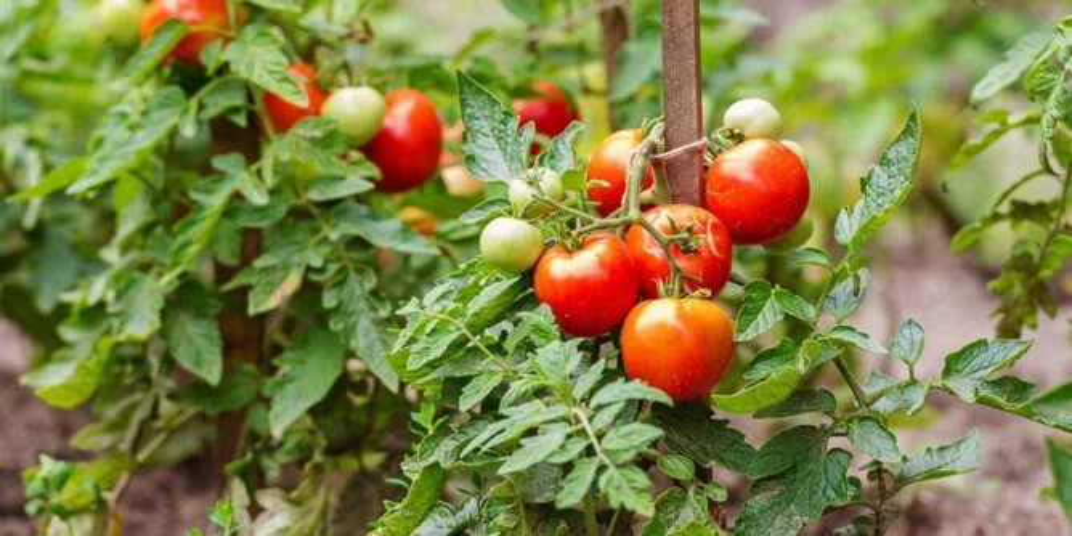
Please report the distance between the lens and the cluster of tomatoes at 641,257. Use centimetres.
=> 110.1 cm
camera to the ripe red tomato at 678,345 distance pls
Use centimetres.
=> 105.5 cm
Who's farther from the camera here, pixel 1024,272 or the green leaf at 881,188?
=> pixel 1024,272
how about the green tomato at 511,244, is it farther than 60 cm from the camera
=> yes
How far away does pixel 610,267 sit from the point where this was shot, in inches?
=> 42.2 in
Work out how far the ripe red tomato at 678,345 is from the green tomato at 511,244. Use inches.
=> 4.3 in
